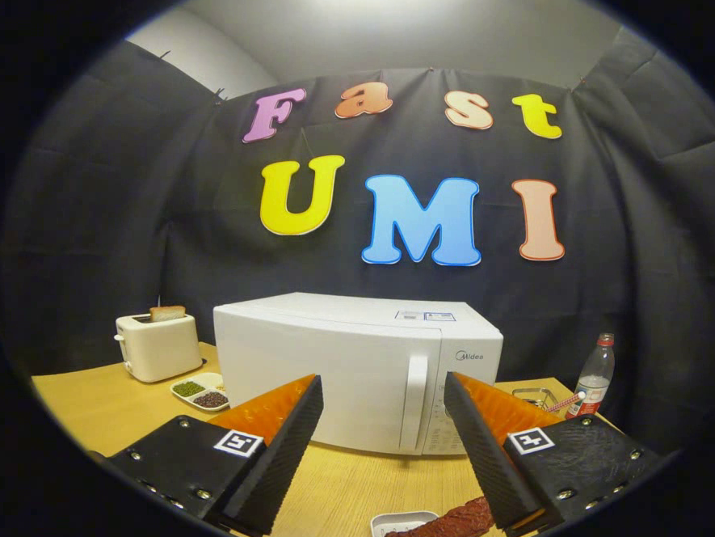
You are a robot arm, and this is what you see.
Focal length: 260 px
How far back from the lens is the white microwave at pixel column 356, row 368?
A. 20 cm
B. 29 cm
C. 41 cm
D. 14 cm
B
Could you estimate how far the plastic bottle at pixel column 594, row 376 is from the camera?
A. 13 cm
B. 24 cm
B
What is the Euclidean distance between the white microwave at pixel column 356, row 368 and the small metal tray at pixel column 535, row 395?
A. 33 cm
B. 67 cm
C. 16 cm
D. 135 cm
A
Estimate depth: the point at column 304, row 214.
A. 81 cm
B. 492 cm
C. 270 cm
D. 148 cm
A
